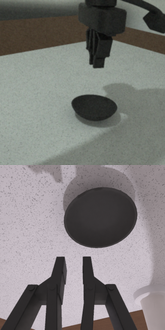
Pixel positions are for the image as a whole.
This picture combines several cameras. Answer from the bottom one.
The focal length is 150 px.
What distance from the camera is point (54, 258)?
0.926ft

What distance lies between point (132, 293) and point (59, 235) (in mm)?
270

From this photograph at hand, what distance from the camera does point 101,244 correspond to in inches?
8.96

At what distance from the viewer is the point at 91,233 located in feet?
0.751

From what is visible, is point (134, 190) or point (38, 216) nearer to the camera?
point (134, 190)

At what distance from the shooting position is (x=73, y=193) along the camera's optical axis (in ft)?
0.626

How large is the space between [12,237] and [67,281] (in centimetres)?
15.7

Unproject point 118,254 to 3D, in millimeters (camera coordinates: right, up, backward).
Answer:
(67, -13, -279)

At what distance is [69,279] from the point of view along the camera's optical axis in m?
0.338

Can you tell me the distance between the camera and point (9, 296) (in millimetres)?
386

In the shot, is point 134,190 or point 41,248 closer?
point 134,190

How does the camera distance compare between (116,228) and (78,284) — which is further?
(78,284)

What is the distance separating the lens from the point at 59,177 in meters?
0.177

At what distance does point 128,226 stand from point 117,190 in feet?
0.201

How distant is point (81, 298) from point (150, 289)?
17.8cm

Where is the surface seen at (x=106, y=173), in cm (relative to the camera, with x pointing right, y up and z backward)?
(2.9, 8.8, -17.4)

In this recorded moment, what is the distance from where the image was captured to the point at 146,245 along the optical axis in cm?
26.5
